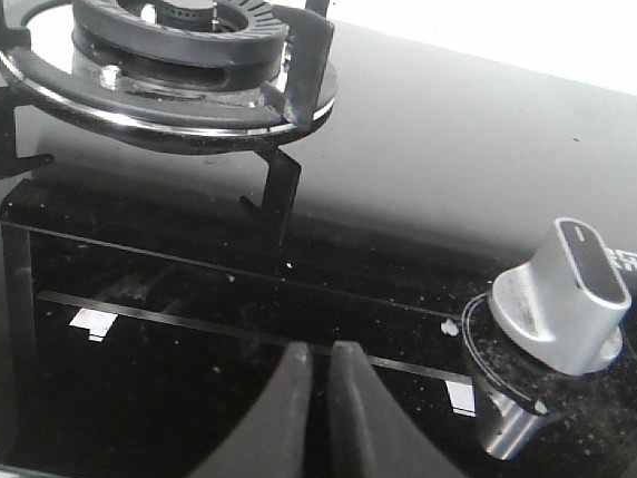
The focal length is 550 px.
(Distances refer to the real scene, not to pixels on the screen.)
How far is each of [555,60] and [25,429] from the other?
1.917 ft

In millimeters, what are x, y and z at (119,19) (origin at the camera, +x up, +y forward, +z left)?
(107, 269, 97)

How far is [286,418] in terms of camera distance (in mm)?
83

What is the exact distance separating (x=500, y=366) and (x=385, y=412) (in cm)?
10.9

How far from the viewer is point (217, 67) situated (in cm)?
27.9

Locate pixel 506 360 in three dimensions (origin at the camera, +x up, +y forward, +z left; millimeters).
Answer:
(-40, 184, -62)

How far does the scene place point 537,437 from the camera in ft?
0.532

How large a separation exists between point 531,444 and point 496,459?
0.046ft

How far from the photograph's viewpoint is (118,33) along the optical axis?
0.270m

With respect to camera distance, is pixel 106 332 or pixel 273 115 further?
pixel 273 115

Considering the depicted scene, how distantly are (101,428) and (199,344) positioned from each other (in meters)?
0.035

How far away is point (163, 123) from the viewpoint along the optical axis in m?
0.251

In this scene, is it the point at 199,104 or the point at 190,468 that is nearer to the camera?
the point at 190,468

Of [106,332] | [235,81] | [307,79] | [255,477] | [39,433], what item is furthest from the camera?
[235,81]

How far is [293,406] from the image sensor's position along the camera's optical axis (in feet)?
0.282

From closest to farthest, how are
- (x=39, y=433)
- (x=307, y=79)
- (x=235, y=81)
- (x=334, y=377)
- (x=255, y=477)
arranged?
(x=255, y=477) < (x=334, y=377) < (x=39, y=433) < (x=307, y=79) < (x=235, y=81)

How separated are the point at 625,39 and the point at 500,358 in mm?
505

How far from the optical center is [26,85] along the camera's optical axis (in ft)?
0.834

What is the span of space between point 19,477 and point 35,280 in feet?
0.209

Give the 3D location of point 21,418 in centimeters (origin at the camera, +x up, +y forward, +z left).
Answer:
(-4.3, 13.5, 7.1)

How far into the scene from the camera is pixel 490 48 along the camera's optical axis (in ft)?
1.855

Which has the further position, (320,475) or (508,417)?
(508,417)

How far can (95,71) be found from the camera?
0.895ft
